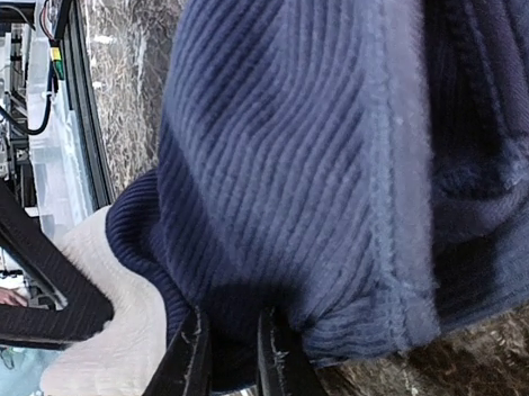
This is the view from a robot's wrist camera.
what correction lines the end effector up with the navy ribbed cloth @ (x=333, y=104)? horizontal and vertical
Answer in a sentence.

Before approaching the navy ribbed cloth @ (x=333, y=104), the arm must first move 1.5 cm right and 6.9 cm up.

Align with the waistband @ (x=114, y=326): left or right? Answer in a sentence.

With respect to the fingers, the waistband @ (x=114, y=326) is located on the left.

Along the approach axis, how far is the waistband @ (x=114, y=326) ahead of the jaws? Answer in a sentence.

The remaining forward travel before the fingers are even with the waistband @ (x=114, y=326) is 1.4 cm.

